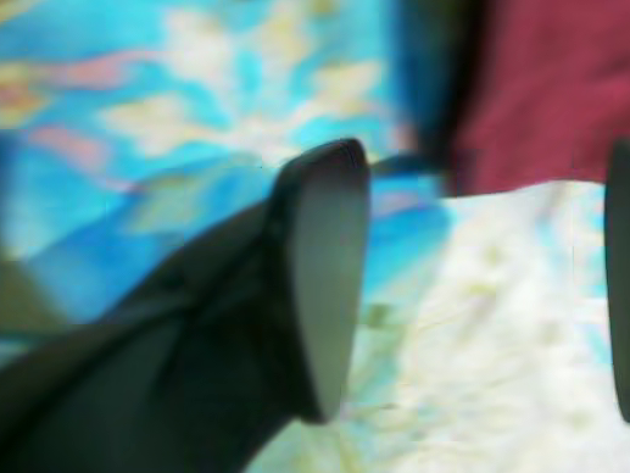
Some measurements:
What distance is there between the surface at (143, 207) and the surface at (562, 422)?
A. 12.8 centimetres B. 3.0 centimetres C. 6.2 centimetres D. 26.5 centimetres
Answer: A. 12.8 centimetres
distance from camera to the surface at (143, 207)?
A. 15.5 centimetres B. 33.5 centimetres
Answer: A. 15.5 centimetres
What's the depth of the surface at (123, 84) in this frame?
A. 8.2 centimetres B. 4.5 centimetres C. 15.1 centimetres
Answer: C. 15.1 centimetres
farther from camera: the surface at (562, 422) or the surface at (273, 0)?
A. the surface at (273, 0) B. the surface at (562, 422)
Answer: B. the surface at (562, 422)
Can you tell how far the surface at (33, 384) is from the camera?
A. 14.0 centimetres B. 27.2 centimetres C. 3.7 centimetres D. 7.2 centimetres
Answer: D. 7.2 centimetres
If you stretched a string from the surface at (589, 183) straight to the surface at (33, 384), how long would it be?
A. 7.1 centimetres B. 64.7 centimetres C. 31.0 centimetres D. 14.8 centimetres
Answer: D. 14.8 centimetres
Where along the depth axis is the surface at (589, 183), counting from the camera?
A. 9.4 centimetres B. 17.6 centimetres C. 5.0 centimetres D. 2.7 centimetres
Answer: B. 17.6 centimetres
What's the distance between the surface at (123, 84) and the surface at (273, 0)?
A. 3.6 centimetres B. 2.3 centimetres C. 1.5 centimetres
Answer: A. 3.6 centimetres
